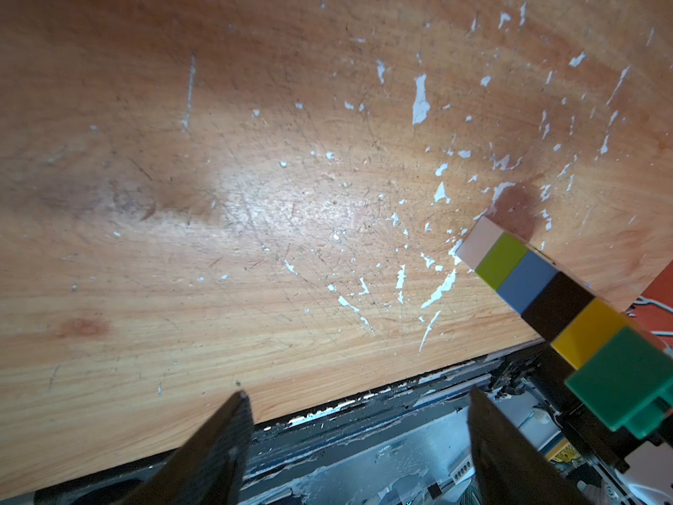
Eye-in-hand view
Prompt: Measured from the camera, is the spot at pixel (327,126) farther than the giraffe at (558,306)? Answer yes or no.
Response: no

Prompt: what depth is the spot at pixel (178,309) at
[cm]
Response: 14.2 centimeters

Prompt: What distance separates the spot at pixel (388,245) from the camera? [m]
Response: 0.170 meters

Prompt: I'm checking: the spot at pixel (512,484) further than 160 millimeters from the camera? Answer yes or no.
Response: no

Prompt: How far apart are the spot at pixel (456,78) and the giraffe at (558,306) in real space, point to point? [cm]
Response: 12.1 centimeters

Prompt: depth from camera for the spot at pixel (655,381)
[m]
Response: 0.107 meters

